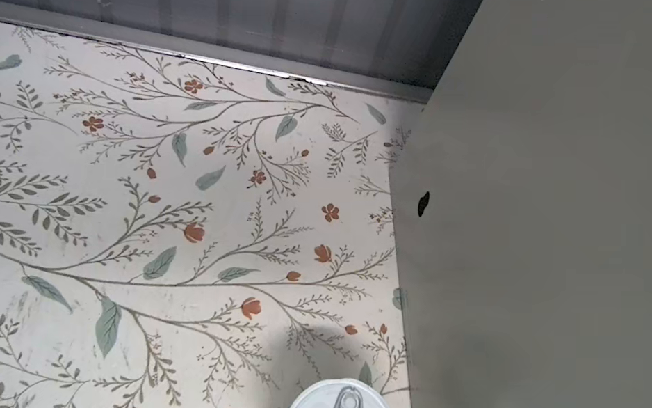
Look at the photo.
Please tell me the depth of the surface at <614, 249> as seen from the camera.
Around 176 millimeters.
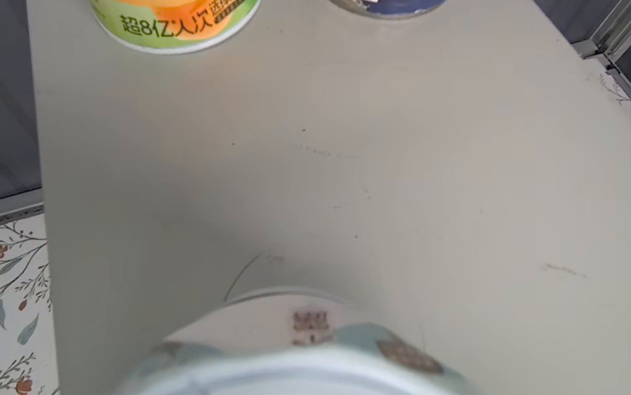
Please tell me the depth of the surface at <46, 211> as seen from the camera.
Around 137 millimeters.
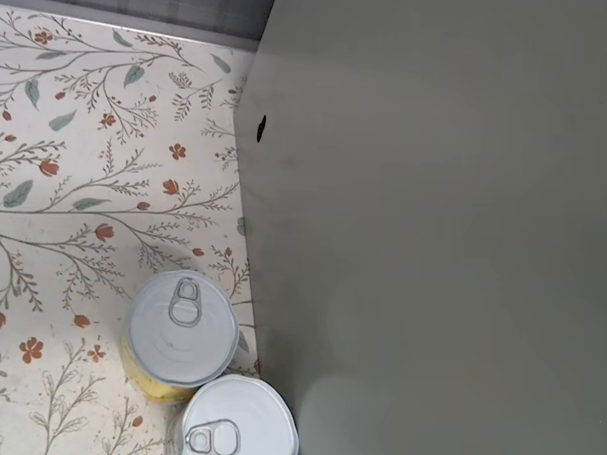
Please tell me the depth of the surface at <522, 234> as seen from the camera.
Around 147 millimeters.
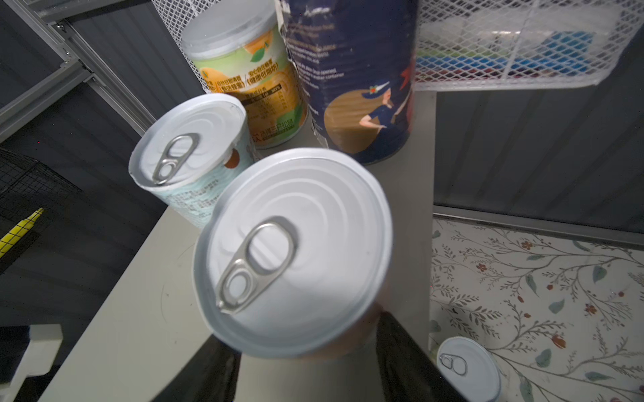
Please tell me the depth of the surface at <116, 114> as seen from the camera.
Around 587 millimeters.
